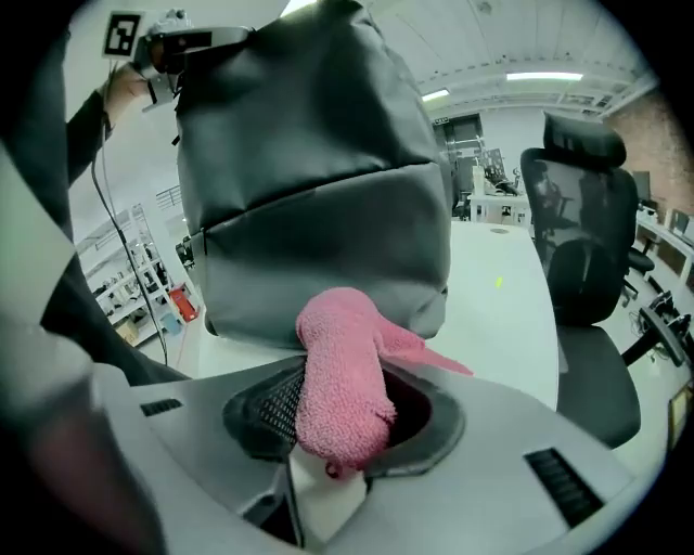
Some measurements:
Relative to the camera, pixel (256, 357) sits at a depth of 206 millimetres.
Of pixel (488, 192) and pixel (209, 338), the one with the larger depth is pixel (488, 192).
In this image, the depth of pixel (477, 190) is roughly 1176 millimetres.
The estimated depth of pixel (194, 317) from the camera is 1958 millimetres.
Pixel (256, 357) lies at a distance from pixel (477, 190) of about 1908 millimetres.
